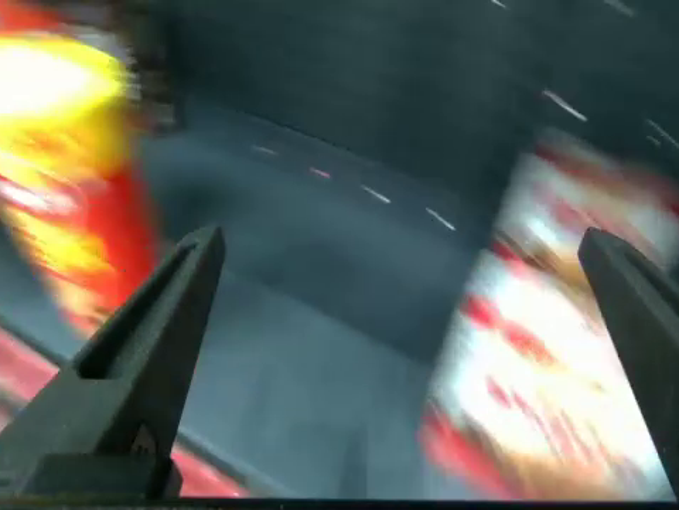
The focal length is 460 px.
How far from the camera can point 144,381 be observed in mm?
81

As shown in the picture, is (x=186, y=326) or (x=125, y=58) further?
(x=125, y=58)

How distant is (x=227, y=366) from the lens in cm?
35.7

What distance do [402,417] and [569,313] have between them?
15.8cm

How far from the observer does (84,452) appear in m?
0.07

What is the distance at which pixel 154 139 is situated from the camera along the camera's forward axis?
1.877 feet

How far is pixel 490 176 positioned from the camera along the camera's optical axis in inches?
17.64

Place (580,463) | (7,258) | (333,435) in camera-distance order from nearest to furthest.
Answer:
(580,463) → (333,435) → (7,258)

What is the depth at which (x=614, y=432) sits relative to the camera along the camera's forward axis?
206mm

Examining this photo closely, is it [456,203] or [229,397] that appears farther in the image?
[456,203]

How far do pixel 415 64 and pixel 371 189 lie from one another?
0.14 metres

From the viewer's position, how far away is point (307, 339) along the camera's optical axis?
14.95 inches

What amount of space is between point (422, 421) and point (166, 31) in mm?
509

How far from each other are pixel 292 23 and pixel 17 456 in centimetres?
46.8

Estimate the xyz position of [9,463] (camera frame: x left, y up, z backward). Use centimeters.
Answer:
(4.4, -2.8, -6.5)

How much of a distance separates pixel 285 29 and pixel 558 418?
1.397 feet

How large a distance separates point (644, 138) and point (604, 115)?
0.04 meters

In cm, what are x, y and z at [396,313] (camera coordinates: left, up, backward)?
(-5.1, -5.2, -40.4)

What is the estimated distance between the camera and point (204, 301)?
111 mm

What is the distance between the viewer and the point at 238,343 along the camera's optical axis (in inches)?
14.69

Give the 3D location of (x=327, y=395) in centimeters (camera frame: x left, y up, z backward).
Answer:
(0.8, -10.4, -34.2)

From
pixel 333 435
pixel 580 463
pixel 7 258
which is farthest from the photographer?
pixel 7 258
